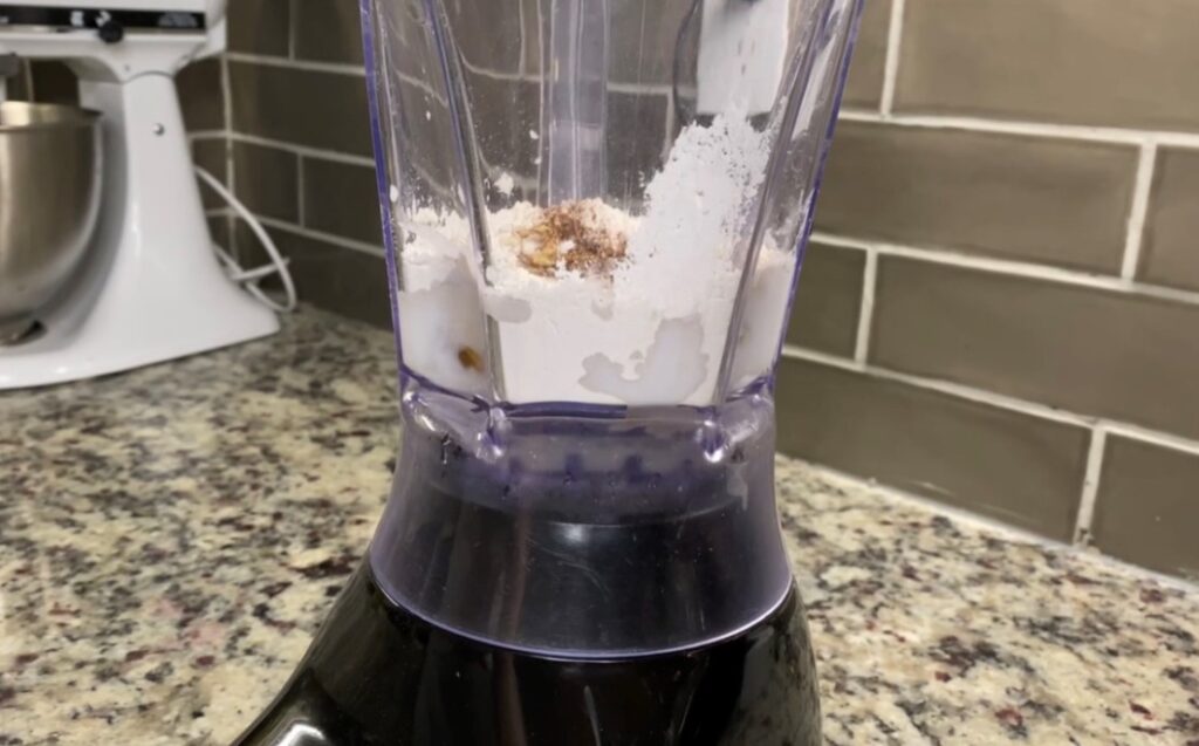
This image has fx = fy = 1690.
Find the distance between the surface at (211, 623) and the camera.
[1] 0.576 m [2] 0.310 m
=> 1
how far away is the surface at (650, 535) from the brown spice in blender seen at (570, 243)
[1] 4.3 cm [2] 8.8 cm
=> 2
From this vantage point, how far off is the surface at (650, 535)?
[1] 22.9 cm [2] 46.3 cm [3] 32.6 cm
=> 2
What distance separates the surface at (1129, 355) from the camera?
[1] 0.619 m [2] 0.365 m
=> 1
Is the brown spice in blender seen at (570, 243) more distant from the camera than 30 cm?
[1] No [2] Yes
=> 2
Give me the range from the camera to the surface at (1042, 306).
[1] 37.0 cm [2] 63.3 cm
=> 2
